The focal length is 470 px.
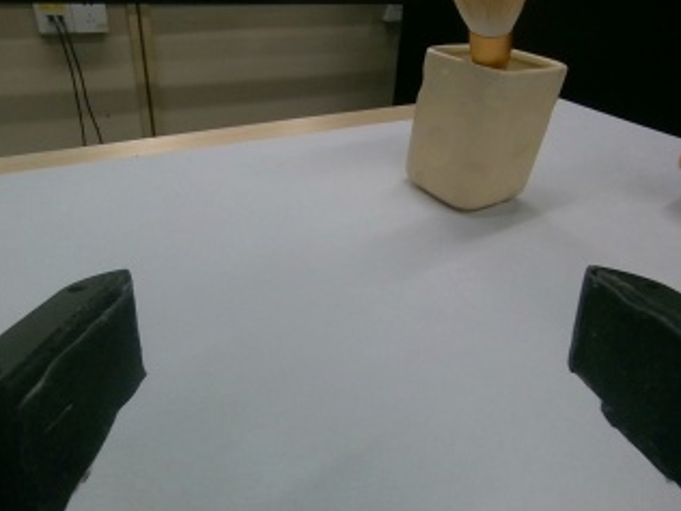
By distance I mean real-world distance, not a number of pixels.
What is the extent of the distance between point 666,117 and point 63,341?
1.035 metres

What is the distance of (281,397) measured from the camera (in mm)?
212

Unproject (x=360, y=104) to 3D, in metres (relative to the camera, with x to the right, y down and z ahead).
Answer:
(0.078, -0.607, 1.893)

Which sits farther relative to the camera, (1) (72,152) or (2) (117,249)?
(1) (72,152)

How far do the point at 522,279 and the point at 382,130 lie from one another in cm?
26.9

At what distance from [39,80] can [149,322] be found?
1.303 meters

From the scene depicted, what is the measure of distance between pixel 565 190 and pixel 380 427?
323mm

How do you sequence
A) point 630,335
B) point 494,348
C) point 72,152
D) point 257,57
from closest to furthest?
point 630,335
point 494,348
point 72,152
point 257,57

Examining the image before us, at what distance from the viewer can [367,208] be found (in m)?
0.368

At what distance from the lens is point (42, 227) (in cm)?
30.3

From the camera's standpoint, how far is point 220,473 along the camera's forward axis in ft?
0.587

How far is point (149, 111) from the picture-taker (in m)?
1.435

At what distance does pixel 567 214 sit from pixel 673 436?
0.355 m

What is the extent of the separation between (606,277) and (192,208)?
0.303 meters

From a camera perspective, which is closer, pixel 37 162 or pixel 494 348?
pixel 494 348

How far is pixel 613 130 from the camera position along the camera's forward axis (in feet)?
1.949

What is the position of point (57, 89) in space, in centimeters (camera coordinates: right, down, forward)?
(-78.8, -46.2, 124.2)

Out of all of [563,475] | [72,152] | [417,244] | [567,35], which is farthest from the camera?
[567,35]

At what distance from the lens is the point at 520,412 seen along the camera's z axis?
0.221 metres

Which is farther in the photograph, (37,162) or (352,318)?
(37,162)

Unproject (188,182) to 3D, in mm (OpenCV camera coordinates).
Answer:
(-125, -60, 375)

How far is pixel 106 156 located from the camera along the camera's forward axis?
1.477 feet

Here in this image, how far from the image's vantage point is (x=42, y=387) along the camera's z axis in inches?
2.31
